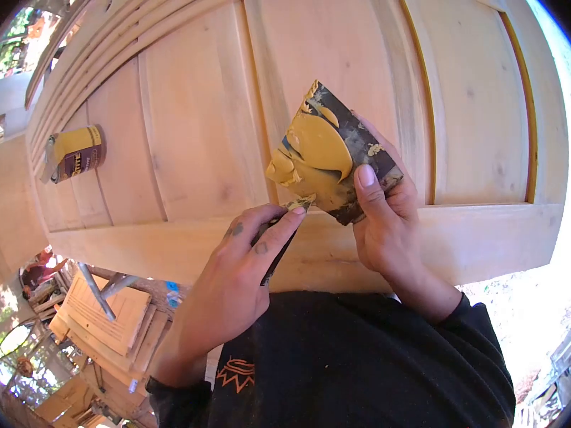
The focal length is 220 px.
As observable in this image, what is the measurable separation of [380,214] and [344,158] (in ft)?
0.176

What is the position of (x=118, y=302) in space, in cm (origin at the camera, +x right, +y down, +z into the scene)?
(-186.3, 96.9, 177.3)

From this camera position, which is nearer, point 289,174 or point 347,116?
point 347,116

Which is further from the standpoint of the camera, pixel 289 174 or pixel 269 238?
pixel 289 174

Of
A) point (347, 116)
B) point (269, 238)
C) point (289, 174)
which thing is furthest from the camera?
point (289, 174)

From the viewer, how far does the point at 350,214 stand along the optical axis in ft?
0.682

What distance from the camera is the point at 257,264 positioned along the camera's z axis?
165mm

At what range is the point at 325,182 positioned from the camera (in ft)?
0.653

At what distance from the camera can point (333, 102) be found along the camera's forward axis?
0.148m

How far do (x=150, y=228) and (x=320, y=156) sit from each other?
378 millimetres

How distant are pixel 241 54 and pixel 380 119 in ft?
0.656

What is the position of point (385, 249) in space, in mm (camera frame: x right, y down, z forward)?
(78, 27, 158)

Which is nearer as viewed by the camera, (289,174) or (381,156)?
(381,156)

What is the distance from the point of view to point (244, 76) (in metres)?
0.246

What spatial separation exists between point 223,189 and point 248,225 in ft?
0.492

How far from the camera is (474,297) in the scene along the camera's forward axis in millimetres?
1170

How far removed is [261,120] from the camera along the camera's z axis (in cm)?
26.6

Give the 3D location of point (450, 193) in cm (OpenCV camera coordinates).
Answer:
(22.5, -3.0, 23.7)

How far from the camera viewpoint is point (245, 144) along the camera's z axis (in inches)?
11.07

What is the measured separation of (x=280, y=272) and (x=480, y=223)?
1.056 ft

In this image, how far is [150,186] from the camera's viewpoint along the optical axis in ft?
1.134

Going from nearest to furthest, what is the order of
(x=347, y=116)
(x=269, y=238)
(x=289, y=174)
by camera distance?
(x=347, y=116) < (x=269, y=238) < (x=289, y=174)

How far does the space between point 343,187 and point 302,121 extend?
0.069 meters
